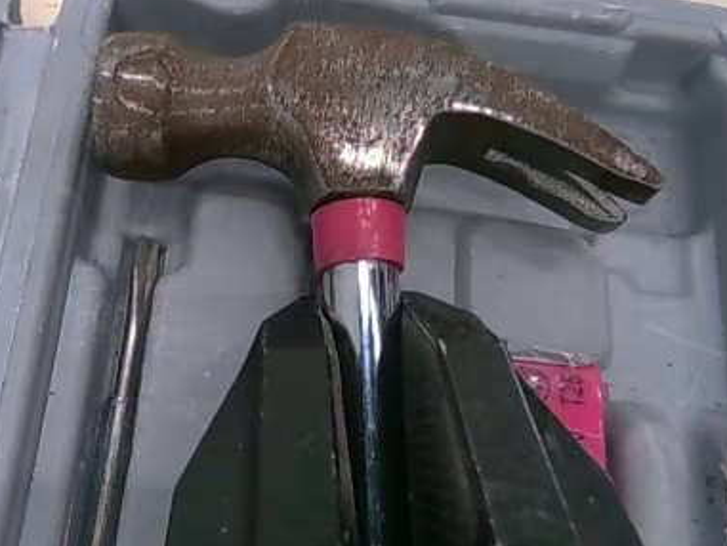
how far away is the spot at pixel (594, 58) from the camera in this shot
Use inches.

5.1 inches

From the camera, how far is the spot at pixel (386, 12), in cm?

12.2 centimetres

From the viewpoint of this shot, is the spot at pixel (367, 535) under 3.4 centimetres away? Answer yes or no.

no

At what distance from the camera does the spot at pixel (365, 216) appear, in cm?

9.8 centimetres

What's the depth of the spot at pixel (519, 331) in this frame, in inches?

4.5 inches

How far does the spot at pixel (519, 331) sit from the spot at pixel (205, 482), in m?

0.061 metres

